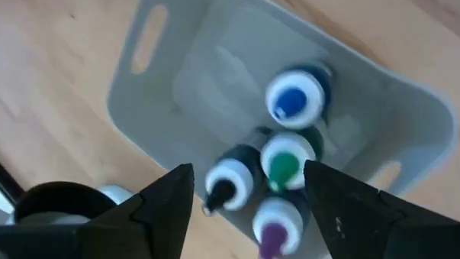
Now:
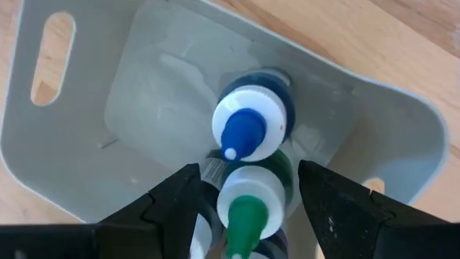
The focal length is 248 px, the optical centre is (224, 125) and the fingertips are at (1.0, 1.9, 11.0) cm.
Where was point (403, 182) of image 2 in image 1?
[415, 165]
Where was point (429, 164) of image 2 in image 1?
[437, 151]
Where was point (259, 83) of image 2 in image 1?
[306, 70]
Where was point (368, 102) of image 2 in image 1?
[400, 98]
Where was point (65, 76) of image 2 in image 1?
[153, 55]
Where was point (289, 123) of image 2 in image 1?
[325, 103]
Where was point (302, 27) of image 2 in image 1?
[351, 28]
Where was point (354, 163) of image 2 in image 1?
[382, 149]
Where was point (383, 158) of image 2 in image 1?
[405, 145]
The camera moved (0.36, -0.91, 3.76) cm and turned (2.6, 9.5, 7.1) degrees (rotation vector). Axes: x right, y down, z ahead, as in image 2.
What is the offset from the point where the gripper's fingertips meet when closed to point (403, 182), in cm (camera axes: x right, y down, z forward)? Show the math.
In image 1: (415, 165)
Lens distortion: small
With the camera's turn undone = (415, 165) rotated by (-2.6, -9.5, -7.1) degrees = (361, 153)
Shift in x = 361 - 403 = -42 px
Pixels from centre = 361 - 224 = 137 px
Depth = (focal length * move right - pixels from centre * move ahead) / shift = (248 * 0.36 - 137 * 3.76) / (-42) = (89.28 - 515.12) / (-42) = -425.84 / (-42) = 10.1 cm
Right of the camera = (x - centre x) * depth / focal length = (403 - 224) * 10.1 / 248 = 7.3 cm
Down from the camera = (y - centre y) * depth / focal length = (182 - 125) * 10.1 / 248 = 2.3 cm
Offset = (right, down, depth) - fingertips = (7.3, 2.3, 10.1) - (1.0, 1.9, 11.0) = (6.3, 0.4, -0.9) cm
Would the fingertips close on that exact spot? no
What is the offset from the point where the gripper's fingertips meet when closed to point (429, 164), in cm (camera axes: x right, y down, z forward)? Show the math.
In image 1: (437, 151)
Lens distortion: small
With the camera's turn undone = (437, 151) rotated by (-2.6, -9.5, -7.1) degrees = (377, 138)
Shift in x = 377 - 429 = -52 px
Pixels from centre = 377 - 224 = 153 px
Depth = (focal length * move right - pixels from centre * move ahead) / shift = (248 * 0.36 - 153 * 3.76) / (-52) = (89.28 - 575.28) / (-52) = -486 / (-52) = 9.3 cm
Right of the camera = (x - centre x) * depth / focal length = (429 - 224) * 9.3 / 248 = 7.7 cm
Down from the camera = (y - centre y) * depth / focal length = (164 - 125) * 9.3 / 248 = 1.5 cm
Offset = (right, down, depth) - fingertips = (7.7, 1.5, 9.3) - (1.0, 1.9, 11.0) = (6.7, -0.4, -1.7) cm
Would the fingertips close on that exact spot? no
